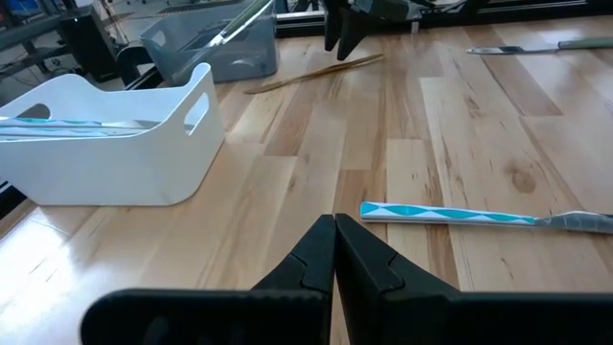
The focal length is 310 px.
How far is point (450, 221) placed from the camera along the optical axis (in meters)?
0.227

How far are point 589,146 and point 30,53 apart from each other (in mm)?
4306

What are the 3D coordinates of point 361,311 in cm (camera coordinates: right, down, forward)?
(1.2, 3.2, 7.2)

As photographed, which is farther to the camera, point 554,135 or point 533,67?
point 533,67

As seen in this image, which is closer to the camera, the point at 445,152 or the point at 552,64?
the point at 445,152

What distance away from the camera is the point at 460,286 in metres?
0.192

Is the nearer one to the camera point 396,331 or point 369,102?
point 396,331

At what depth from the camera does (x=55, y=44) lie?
3206 mm

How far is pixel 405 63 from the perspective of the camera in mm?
451

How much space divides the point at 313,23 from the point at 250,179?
1.404 feet

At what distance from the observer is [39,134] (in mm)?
274

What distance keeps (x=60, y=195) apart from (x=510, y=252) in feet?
1.238

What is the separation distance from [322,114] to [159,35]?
12.22 inches

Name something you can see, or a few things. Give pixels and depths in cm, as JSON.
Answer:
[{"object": "knife handle", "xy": [450, 216], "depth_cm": 22.9}]

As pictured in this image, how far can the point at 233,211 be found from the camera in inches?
10.54

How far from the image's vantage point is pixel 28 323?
21.0 cm

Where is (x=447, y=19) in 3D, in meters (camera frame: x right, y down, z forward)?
(0.244, -0.274, 0.539)

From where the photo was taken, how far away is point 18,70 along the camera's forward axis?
2.933 m
